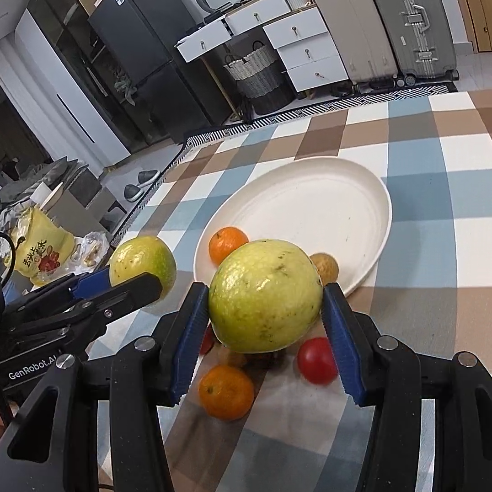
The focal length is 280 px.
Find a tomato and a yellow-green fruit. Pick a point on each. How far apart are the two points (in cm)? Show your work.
Tomato: at (316, 364), depth: about 17.9 cm
Yellow-green fruit: at (265, 294), depth: about 11.0 cm
Gap in the image plane: about 8.1 cm
Depth gap = 17.9 - 11.0 = 6.9 cm
Straight-line distance = sqrt(gap in the image plane^2 + depth gap^2) = sqrt(8.1^2 + 6.9^2) = 10.6 cm
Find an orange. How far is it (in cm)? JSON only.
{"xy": [224, 389], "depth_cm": 18.4}
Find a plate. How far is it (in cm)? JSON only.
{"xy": [328, 205], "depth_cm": 31.8}
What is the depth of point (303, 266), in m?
0.122
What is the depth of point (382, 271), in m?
0.235
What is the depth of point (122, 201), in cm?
231.9
